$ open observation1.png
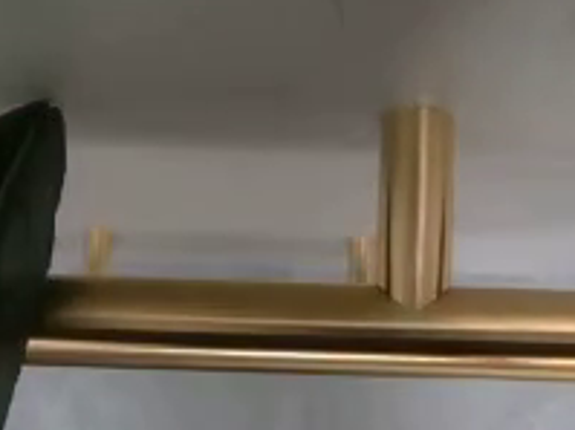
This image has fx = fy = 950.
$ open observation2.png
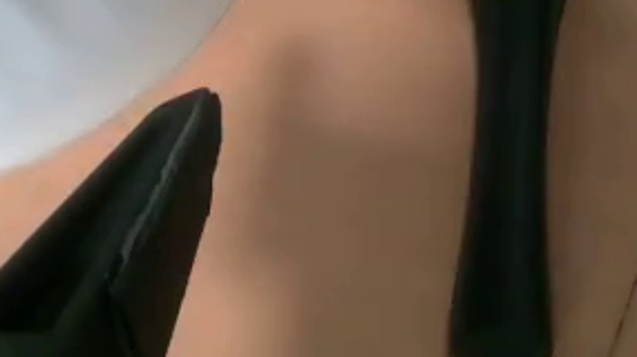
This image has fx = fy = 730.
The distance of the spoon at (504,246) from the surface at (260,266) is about 5.8 cm.
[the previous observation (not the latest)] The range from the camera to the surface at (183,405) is 52.8 cm.
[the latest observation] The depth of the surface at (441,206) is 17.7 cm.
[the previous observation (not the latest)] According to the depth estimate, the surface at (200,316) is 13.0 cm from the camera.
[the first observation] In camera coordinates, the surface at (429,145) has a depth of 13.0 cm.
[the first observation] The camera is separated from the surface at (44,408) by 53.5 cm.
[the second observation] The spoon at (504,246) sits 15.7 cm from the camera.
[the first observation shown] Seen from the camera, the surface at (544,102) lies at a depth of 12.6 cm.
